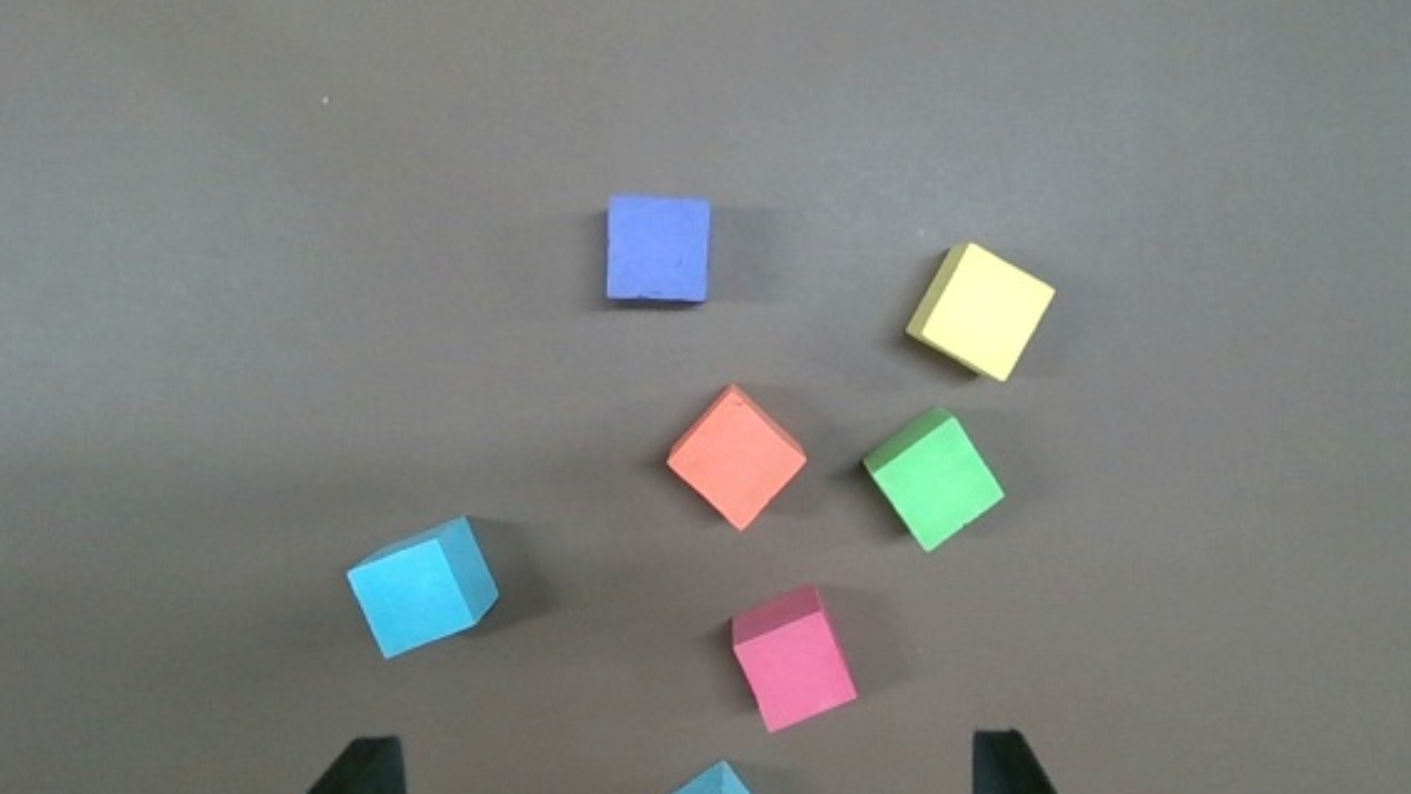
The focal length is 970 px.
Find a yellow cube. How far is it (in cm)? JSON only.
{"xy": [979, 314], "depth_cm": 56.4}
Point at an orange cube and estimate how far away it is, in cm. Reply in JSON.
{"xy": [735, 454], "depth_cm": 57.2}
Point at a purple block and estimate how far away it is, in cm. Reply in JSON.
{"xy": [658, 235], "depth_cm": 56.2}
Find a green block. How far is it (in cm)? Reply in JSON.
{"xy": [929, 471], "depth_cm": 56.8}
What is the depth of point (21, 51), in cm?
60.6
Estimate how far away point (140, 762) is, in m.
0.646
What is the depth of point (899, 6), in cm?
60.4
